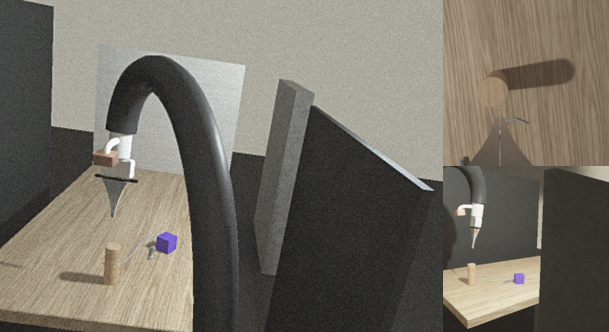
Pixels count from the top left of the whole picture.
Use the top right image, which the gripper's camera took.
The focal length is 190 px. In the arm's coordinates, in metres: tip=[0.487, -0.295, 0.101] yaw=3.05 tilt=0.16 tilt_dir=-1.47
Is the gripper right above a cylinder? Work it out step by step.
Cylinder: pixel (493, 89)
Going straight down, the gripper lands at: (501, 99)
Gap right in the image ~ -0.008 m
Gap up in the image ~ 0.010 m
Image right, in the arm's axes = (cos(yaw), sin(yaw)) = (cos(3.05), sin(3.05)) = (-0.996, 0.091)
Image up, in the arm's axes = (-sin(yaw), cos(yaw)) = (-0.091, -0.996)
Move = gap right * image right + gap up * image up = -0.008 * (-0.996, 0.091) + 0.010 * (-0.091, -0.996) = (0.007, -0.011) m
New position = tip + move = (0.487, -0.295) + (0.007, -0.011) = (0.494, -0.306) m
Distance to move = sqrt(0.007**2 + (-0.011)**2) = 0.013 m
Lined up (within 0.02 m)? 0.013 < 0.02, so yes
